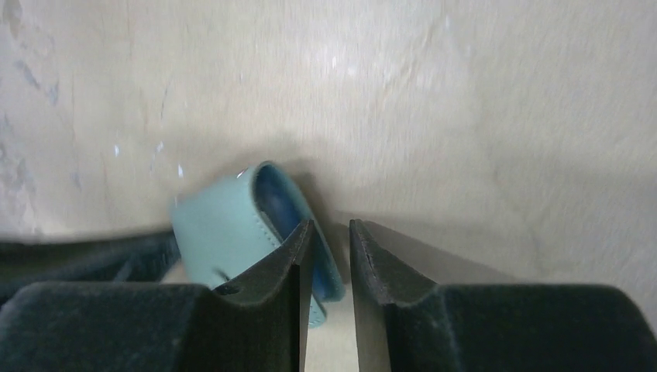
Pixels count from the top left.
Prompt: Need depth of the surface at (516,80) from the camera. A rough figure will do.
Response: Somewhere near 11 cm.

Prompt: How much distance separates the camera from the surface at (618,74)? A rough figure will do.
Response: The surface at (618,74) sits about 9 cm away.

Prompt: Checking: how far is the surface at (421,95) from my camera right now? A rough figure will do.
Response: Depth: 12 cm.

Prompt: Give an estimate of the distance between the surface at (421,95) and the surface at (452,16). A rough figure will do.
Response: Straight line: 3 cm.

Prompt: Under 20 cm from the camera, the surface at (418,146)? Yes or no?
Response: yes

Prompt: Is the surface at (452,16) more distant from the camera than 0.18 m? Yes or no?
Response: no

